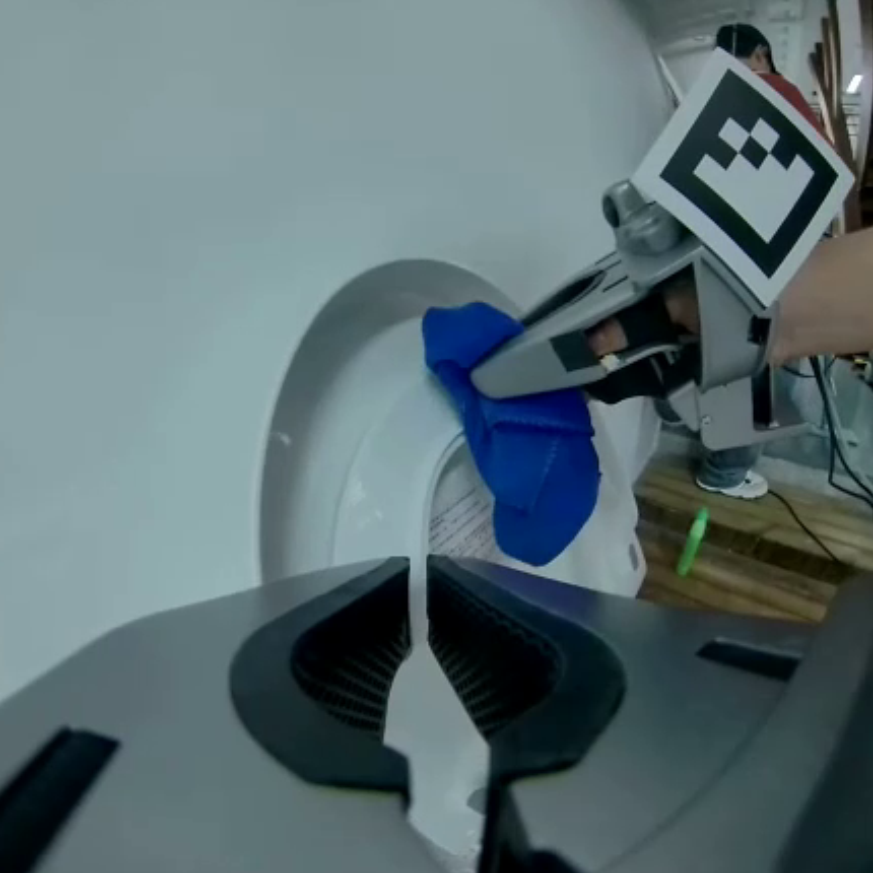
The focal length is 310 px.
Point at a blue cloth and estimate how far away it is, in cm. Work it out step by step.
Pixel: (532, 445)
Edge pixels: (469, 444), (583, 399)
Size in pixels = √((583 − 469)² + (444 − 399)²) = 123 px
True size ≈ 7.2 cm
Distance = focal length × true size / size in pixels = 310 × 7.2 / 123 = 18.1 cm
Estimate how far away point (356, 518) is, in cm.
16.2
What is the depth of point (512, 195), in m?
0.369
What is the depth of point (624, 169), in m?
0.596
